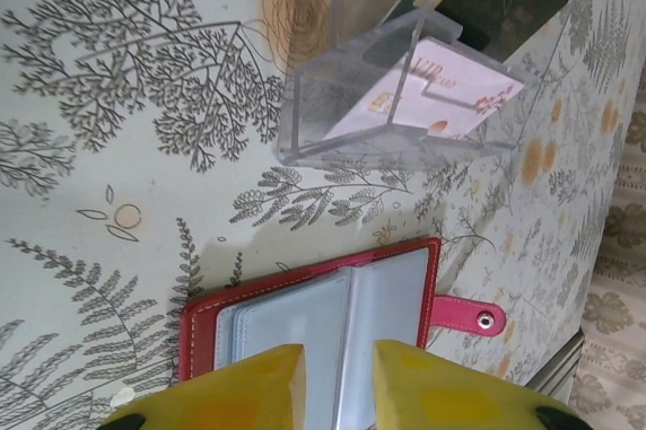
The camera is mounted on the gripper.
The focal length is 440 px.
Operator: Distance between end-effector fingertips and the red card holder seen at [448, 312]? A rough figure will do.
Robot: ~20cm
